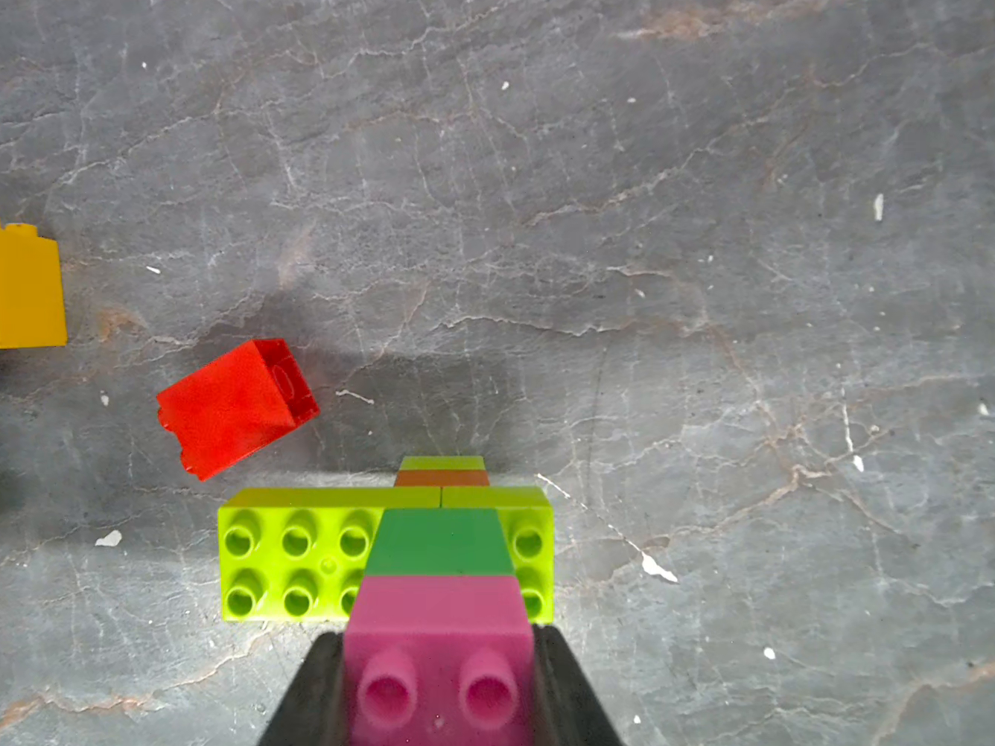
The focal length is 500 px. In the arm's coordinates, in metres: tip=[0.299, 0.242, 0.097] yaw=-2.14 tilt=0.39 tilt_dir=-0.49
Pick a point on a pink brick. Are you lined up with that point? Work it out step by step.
Pink brick: pixel (438, 635)
Spot straight below the gripper: (439, 656)
Error right in the image ≈ 0.000 m
Error up in the image ≈ 0.012 m
Image right, in the arm's axes = (cos(yaw), sin(yaw)) = (cos(-2.14), sin(-2.14)) = (-0.539, -0.842)
Image up, in the arm's axes = (-sin(yaw), cos(yaw)) = (0.842, -0.539)
Move = error right * image right + error up * image up = 0.000 * (-0.539, -0.842) + 0.012 * (0.842, -0.539) = (0.010, -0.006) m
Target = tip + move = (0.299, 0.242) + (0.010, -0.006) = (0.309, 0.236) m
Distance to move = sqrt(0.010^2 + (-0.006)^2) = 0.012 m
Lined up (within 0.02 m)? 0.012 < 0.02, so yes
